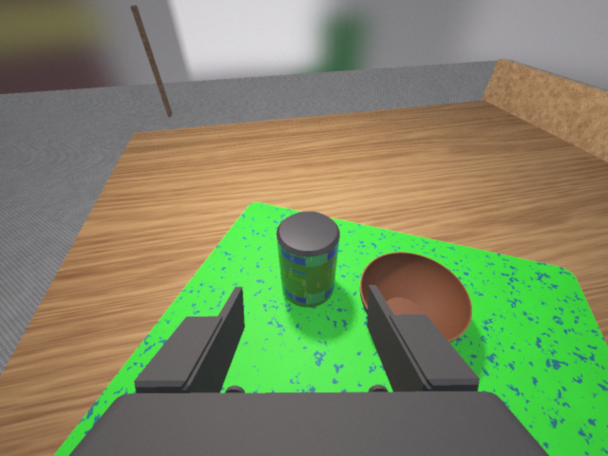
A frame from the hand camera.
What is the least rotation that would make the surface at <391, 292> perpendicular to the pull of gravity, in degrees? 40
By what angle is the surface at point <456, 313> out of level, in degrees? 61
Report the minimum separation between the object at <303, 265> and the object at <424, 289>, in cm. 3.2
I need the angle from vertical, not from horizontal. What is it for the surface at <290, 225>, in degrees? 90
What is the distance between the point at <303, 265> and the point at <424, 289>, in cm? 17.5
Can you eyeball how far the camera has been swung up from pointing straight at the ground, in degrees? 47
